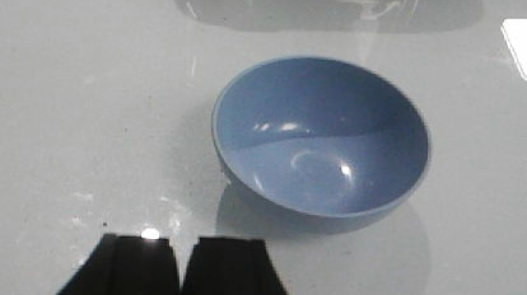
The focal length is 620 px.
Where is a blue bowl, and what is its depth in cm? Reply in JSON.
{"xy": [312, 131], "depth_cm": 45.3}
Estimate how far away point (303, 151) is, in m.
0.448
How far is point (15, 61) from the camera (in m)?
0.517
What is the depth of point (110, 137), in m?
0.463
